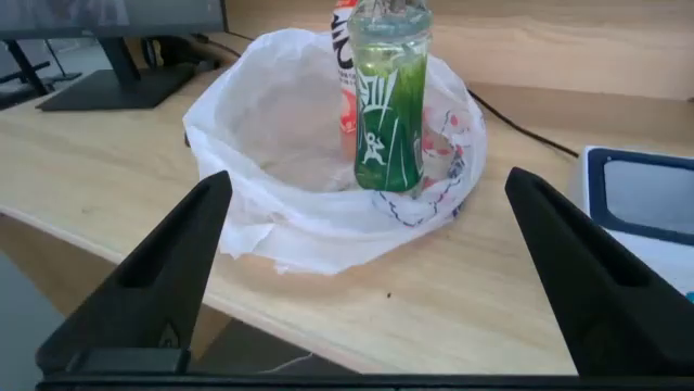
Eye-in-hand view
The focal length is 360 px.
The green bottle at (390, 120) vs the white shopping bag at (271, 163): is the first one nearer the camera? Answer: yes
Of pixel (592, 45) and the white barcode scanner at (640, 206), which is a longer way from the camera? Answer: pixel (592, 45)
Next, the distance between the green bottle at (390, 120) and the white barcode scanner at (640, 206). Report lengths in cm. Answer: 18.9 cm
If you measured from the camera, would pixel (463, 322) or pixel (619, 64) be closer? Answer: pixel (463, 322)
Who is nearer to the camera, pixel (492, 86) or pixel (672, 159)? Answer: pixel (672, 159)
